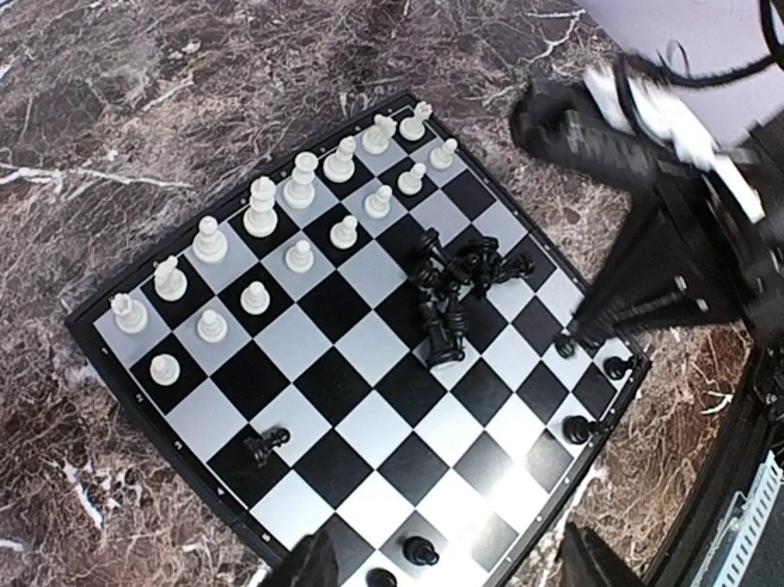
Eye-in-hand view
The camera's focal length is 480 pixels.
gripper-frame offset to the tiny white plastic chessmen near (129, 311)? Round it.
15 centimetres left, 0 centimetres up, 12 centimetres forward
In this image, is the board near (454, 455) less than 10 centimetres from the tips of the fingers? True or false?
false
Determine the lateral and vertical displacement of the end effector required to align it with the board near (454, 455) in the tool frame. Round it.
1 centimetre right, 10 centimetres down
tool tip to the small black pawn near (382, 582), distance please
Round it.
roughly 16 centimetres
